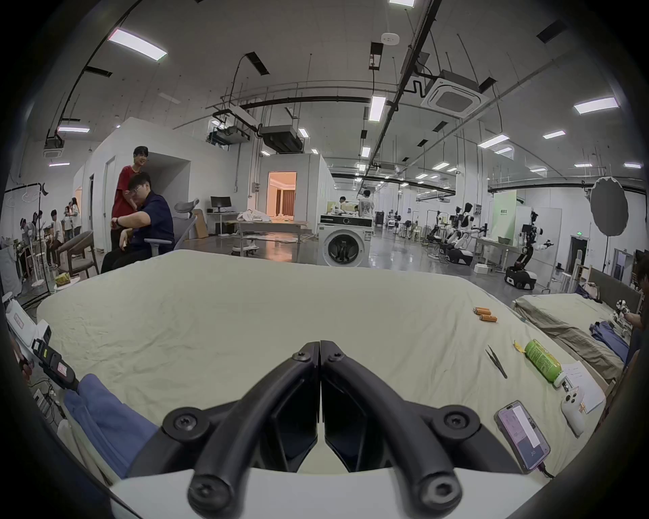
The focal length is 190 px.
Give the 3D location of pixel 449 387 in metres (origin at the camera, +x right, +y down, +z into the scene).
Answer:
(0.249, 0.255, 0.273)

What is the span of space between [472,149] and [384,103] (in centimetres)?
453.5

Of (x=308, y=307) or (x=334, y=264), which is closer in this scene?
(x=308, y=307)

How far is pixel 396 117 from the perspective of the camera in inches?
232.39

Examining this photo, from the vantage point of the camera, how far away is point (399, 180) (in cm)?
727.3

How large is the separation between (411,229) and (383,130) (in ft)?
13.321

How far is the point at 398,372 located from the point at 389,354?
0.189ft

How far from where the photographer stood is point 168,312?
0.447m

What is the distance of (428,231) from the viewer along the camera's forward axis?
715.7 cm

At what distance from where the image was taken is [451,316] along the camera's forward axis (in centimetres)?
55.7

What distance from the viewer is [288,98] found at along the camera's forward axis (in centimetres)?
358.5

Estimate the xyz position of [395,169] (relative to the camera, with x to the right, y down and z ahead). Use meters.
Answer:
(3.091, -3.943, 7.453)

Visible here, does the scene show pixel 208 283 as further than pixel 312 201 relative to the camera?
No

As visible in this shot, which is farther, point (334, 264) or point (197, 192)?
point (197, 192)

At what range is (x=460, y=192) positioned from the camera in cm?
558.0

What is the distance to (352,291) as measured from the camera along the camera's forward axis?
749 millimetres

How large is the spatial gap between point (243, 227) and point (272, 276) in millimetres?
1584
